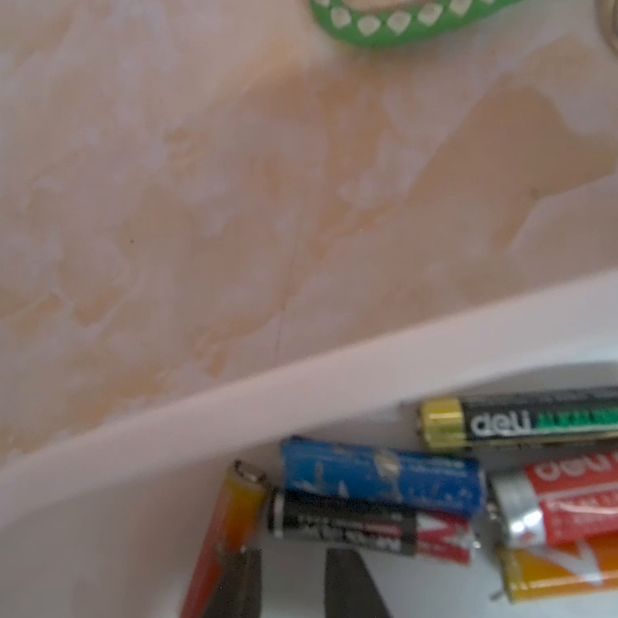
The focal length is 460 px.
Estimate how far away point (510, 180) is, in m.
0.103
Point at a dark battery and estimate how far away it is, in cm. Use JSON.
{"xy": [393, 529], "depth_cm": 9.5}
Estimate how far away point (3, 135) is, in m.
0.127
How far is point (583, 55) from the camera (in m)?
0.100
